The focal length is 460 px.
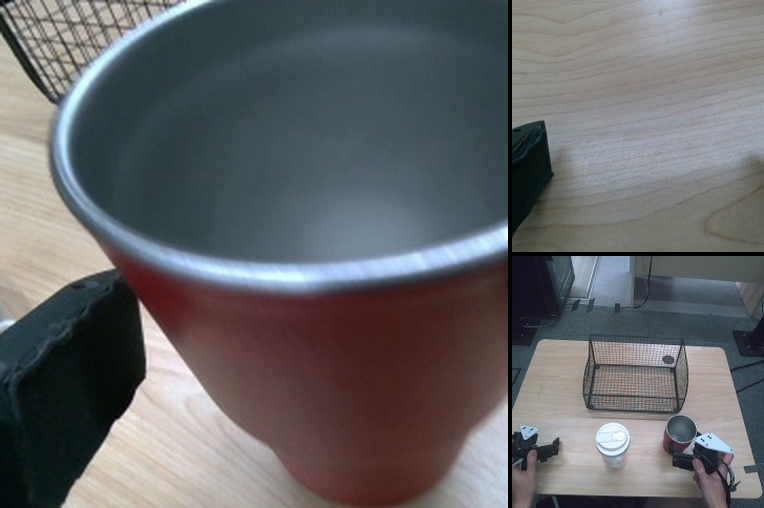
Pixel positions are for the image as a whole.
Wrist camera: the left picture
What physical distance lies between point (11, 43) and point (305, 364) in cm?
33.9

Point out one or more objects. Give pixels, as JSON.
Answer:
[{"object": "cup", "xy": [350, 254]}]

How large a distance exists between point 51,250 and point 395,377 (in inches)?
9.14

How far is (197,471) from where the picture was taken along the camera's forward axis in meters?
0.165

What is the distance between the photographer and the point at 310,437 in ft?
0.253

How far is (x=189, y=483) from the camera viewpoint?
163mm

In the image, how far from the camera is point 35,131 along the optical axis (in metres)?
0.353

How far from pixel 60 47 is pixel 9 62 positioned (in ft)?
0.149

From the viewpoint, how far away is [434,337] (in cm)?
6.0

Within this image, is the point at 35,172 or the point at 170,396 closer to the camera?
the point at 170,396

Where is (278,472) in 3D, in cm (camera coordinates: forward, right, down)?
(15.7, 0.9, 7.5)

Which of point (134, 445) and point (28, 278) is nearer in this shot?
point (134, 445)

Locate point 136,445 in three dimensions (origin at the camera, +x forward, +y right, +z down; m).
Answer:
(0.177, -0.042, 0.070)

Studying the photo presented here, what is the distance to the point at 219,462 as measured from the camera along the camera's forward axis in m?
0.164

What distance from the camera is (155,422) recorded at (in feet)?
0.592

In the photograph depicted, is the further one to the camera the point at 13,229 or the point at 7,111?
the point at 7,111

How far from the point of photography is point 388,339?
0.060m

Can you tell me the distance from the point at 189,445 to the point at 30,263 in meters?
0.142
